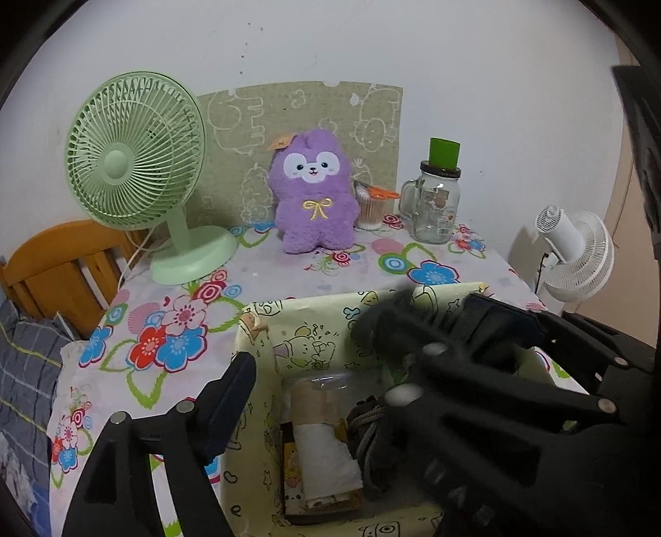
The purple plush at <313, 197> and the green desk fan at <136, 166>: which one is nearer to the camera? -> green desk fan
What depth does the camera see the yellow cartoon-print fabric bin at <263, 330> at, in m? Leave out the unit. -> 0.173
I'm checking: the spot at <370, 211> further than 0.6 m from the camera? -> no
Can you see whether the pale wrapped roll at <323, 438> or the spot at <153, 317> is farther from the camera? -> spot at <153, 317>
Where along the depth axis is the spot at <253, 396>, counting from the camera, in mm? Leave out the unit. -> 135
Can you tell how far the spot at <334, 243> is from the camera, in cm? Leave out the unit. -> 39.6
